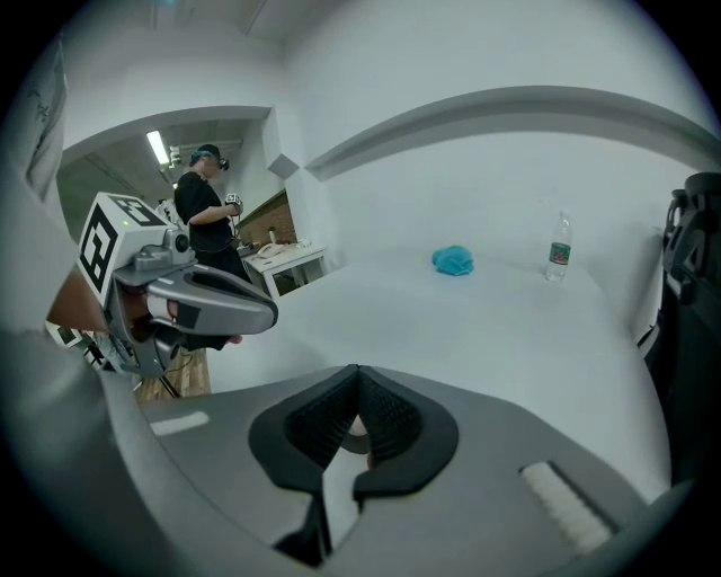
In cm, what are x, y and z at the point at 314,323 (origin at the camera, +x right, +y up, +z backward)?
(-11.5, -9.5, -40.6)

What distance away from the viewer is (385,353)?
0.958 feet

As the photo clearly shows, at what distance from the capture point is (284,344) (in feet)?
1.142

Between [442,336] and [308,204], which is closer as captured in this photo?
[442,336]

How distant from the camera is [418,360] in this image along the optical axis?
0.870 ft

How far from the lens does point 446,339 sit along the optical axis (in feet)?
0.963

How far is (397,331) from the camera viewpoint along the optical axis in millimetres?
339

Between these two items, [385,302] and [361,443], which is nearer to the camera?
[361,443]

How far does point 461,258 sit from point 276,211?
250.3cm

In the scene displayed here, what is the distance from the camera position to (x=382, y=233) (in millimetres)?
1152

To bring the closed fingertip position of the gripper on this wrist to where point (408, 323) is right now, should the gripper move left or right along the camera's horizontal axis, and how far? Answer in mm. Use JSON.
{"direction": "right", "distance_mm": 107}

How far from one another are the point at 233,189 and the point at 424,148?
4255 mm

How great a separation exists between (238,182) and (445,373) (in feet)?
13.981

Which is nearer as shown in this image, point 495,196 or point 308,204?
point 495,196

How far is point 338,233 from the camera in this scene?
1468 mm

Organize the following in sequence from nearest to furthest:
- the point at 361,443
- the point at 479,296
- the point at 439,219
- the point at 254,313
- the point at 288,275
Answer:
the point at 254,313, the point at 361,443, the point at 479,296, the point at 439,219, the point at 288,275

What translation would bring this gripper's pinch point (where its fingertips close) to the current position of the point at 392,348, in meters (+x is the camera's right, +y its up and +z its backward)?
(0.064, -0.063, -0.193)

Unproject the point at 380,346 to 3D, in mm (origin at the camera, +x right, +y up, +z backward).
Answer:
(35, -115, -310)

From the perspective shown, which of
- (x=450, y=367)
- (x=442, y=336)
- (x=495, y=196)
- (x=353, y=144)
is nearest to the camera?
(x=450, y=367)

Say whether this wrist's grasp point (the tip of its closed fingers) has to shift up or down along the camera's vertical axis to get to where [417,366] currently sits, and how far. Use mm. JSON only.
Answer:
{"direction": "down", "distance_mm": 79}

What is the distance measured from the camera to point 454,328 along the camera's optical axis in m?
0.314

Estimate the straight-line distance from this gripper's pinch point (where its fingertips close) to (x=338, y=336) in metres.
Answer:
0.257

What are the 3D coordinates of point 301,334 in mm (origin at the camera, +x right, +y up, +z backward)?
(-141, -114, -377)

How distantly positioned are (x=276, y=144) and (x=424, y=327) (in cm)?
168.9

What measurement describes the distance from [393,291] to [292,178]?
4.967ft

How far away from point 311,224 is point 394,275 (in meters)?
1.115

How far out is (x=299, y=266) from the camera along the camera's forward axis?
1.920 m
